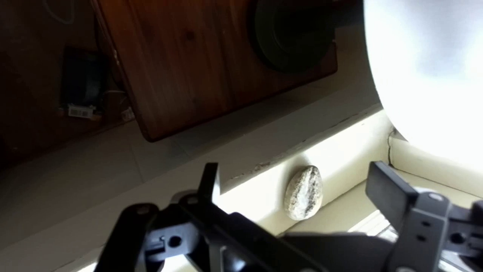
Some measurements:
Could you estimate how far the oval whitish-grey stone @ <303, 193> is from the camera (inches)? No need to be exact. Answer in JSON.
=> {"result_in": 11}
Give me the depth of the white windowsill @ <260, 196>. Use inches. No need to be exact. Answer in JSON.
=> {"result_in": 11}
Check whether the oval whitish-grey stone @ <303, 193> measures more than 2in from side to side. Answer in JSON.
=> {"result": false}
